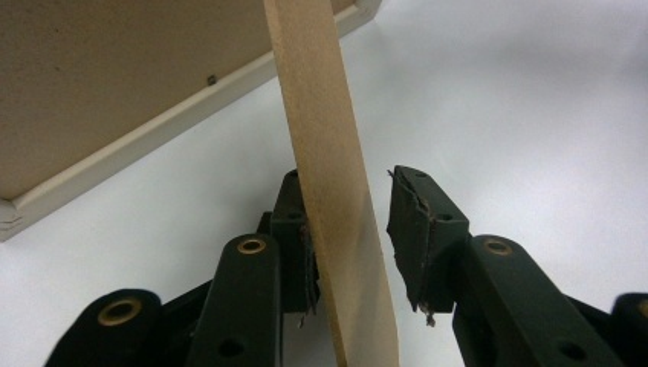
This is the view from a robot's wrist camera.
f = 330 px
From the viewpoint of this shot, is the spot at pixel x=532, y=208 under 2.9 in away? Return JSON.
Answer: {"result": false}
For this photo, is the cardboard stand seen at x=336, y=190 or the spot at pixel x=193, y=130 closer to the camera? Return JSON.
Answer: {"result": "cardboard stand seen at x=336, y=190"}
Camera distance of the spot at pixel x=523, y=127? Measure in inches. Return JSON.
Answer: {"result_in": 7.2}
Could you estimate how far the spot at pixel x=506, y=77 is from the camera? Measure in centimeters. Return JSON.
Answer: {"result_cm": 20.1}
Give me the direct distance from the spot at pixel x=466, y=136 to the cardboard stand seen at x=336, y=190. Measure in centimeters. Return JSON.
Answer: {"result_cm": 13.1}
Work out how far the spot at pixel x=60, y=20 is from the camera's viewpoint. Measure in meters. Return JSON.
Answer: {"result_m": 0.116}
